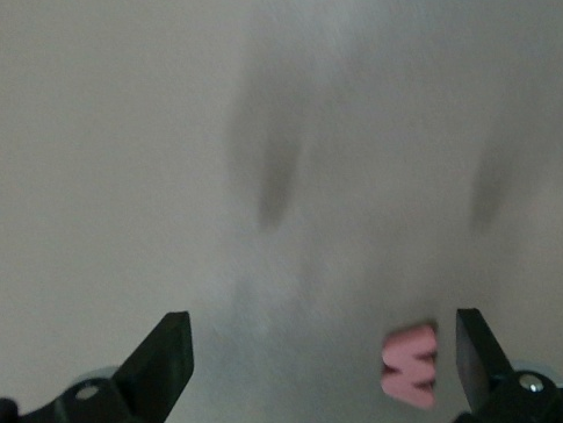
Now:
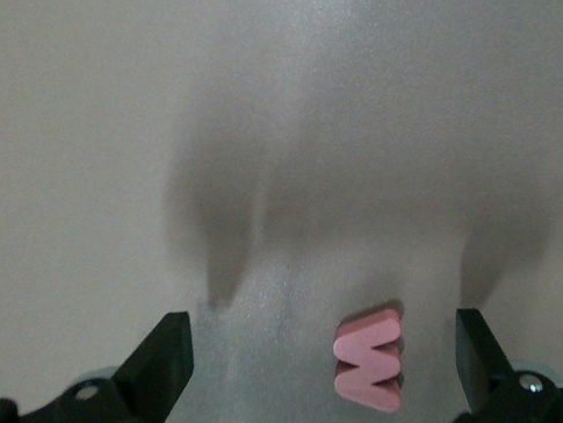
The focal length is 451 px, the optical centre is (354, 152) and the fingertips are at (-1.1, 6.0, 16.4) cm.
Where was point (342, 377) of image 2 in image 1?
[387, 379]
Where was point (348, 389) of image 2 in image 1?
[393, 389]
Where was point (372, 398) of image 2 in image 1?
[411, 397]
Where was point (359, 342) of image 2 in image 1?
[402, 352]
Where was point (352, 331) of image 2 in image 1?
[396, 343]
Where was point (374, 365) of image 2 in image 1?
[414, 371]
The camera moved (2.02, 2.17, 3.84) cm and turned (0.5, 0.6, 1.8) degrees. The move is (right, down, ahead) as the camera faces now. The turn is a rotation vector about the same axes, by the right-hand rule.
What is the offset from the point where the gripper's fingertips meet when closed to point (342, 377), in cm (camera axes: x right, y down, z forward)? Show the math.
Same point in image 1: (387, 379)
Lens distortion: small
Corrected for the turn = (387, 379) rotated by (-0.5, -0.6, -1.8) degrees = (390, 383)
Parallax in x = 390 − 342 = 48 px
Pixels from centre = 390 − 354 = 36 px
Depth = (focal length × move right − pixels from centre × move ahead) ÷ parallax = (451 × 2.02 − 36 × 3.84) ÷ 48 = (911.02 − 138.24) ÷ 48 = 772.78 ÷ 48 = 16.1 cm
Right of the camera = (x − centre x) × depth ÷ focal length = (342 − 354) × 16.1 ÷ 451 = -0.4 cm
Down from the camera = (y − centre y) × depth ÷ focal length = (377 − 152) × 16.1 ÷ 451 = 8.0 cm
Offset = (right, down, depth) − fingertips = (-0.4, 8.0, 16.1) − (-1.1, 6.0, 16.4) = (0.7, 2.0, -0.3) cm
If I closed now, would that point be between the fingertips? no
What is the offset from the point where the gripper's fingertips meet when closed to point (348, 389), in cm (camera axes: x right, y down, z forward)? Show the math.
Same point in image 1: (393, 389)
Lens distortion: small
Corrected for the turn = (393, 389) rotated by (-0.5, -0.6, -1.8) degrees = (396, 393)
Parallax in x = 396 − 348 = 48 px
Pixels from centre = 396 − 354 = 42 px
Depth = (focal length × move right − pixels from centre × move ahead) ÷ parallax = (451 × 2.02 − 42 × 3.84) ÷ 48 = (911.02 − 161.28) ÷ 48 = 749.74 ÷ 48 = 15.6 cm
Right of the camera = (x − centre x) × depth ÷ focal length = (348 − 354) × 15.6 ÷ 451 = -0.2 cm
Down from the camera = (y − centre y) × depth ÷ focal length = (389 − 152) × 15.6 ÷ 451 = 8.2 cm
Offset = (right, down, depth) − fingertips = (-0.2, 8.2, 15.6) − (-1.1, 6.0, 16.4) = (0.9, 2.2, -0.8) cm
If I closed now, would that point be between the fingertips? no
